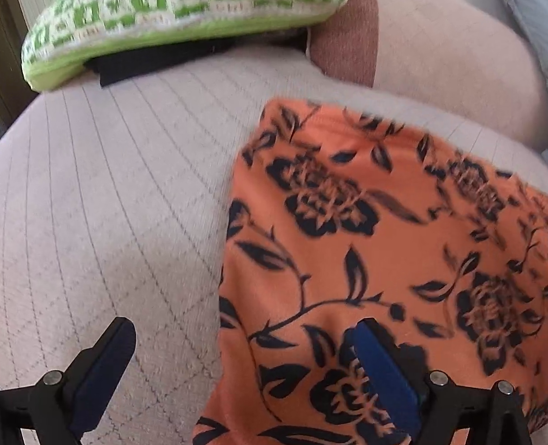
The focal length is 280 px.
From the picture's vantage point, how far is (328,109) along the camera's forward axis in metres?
0.209

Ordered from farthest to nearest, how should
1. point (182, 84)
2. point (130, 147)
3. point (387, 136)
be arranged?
point (182, 84) → point (130, 147) → point (387, 136)

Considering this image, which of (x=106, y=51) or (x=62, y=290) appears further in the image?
(x=106, y=51)

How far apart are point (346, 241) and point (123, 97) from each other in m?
0.332

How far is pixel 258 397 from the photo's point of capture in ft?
0.339

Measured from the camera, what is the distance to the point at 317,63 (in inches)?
16.15

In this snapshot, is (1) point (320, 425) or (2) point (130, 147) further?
(2) point (130, 147)

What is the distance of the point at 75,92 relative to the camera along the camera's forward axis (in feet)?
1.048

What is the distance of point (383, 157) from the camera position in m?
0.222

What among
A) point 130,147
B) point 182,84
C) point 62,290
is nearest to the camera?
point 62,290

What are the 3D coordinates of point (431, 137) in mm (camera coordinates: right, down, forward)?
(150, -81, 221)

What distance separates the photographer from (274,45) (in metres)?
0.402

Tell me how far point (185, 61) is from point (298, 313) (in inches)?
15.01

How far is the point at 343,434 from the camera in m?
0.100

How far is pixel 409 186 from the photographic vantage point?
20.4 cm

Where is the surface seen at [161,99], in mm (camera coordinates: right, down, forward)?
(-134, -156, 296)

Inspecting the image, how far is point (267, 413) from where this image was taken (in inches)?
3.93

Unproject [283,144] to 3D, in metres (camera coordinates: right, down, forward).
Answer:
(0.008, -0.059, 0.204)

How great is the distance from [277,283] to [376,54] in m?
0.402

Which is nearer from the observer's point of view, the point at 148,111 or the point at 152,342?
the point at 152,342

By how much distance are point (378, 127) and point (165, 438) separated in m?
0.265

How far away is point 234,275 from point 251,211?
0.041 meters

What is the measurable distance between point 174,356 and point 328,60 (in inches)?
17.84
